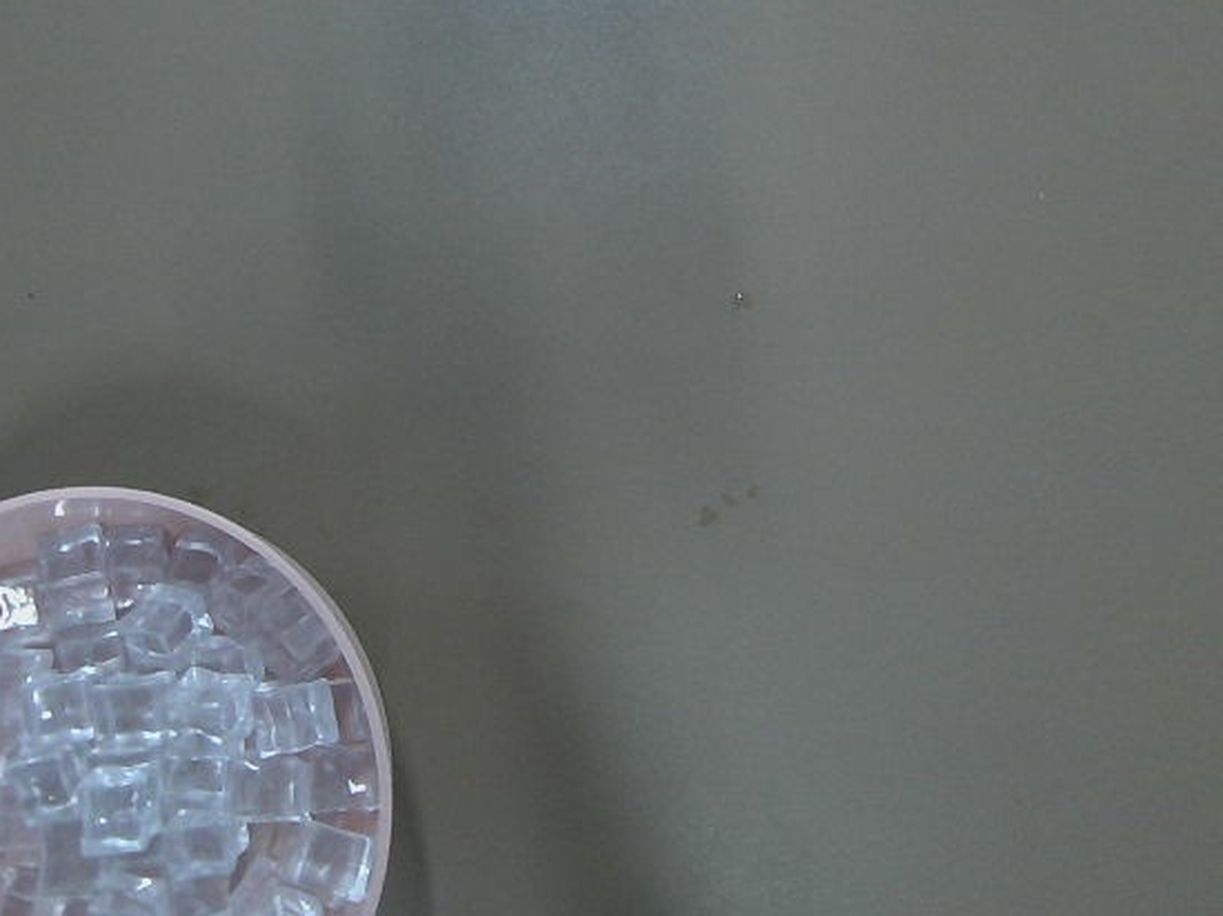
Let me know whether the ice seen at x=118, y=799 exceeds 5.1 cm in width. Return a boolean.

False

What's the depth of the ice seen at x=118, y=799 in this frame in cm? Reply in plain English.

Somewhere near 34.4 cm.

